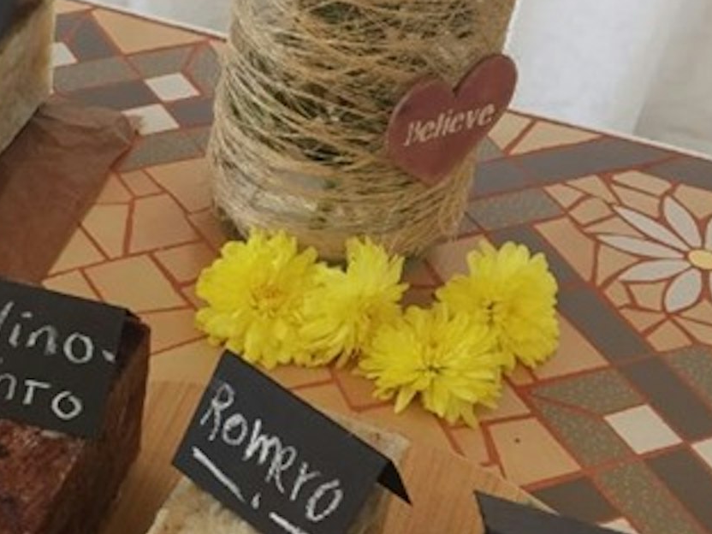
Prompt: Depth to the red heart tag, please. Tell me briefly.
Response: Close to 89.1 cm.

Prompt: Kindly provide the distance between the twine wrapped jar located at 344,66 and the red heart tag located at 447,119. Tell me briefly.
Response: roughly 4.6 cm

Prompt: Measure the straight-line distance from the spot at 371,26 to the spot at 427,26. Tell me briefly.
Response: Just about 1.9 cm.

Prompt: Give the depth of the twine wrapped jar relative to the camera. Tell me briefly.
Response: Roughly 87.2 cm.

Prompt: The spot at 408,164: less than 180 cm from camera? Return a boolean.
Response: true

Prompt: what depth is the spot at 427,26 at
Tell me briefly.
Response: Depth: 85.9 cm.

